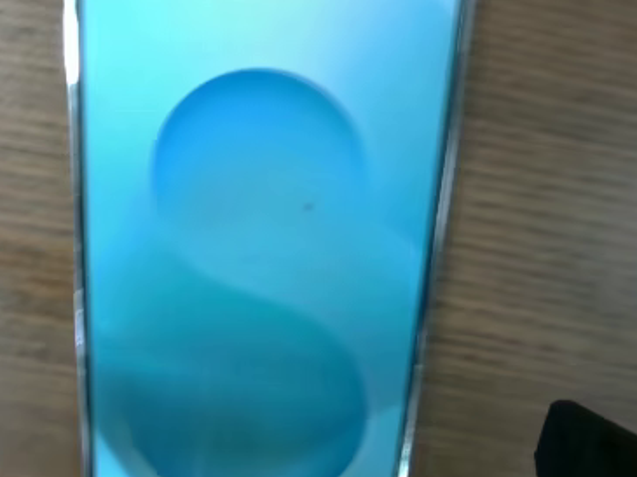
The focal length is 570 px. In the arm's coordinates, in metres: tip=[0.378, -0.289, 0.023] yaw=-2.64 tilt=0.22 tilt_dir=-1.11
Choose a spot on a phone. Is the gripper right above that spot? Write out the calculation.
Phone: pixel (266, 32)
Spot straight below the gripper: (264, 363)
Gap right in the image ≈ 0.000 m
Gap up in the image ≈ 0.066 m
Image right, in the arm's axes = (cos(yaw), sin(yaw)) = (cos(-2.64), sin(-2.64)) = (-0.877, -0.481)
Image up, in the arm's axes = (-sin(yaw), cos(yaw)) = (0.481, -0.877)
Move = gap right × image right + gap up × image up = 0.000 × (-0.877, -0.481) + 0.066 × (0.481, -0.877) = (0.032, -0.058) m
Target = tip + move = (0.378, -0.289) + (0.032, -0.058) = (0.410, -0.347) m
Length of the move = √(0.032² + (-0.058)²) = 0.066 m
Lined up (within 0.02 m)? 0.066 ≥ 0.02, so no
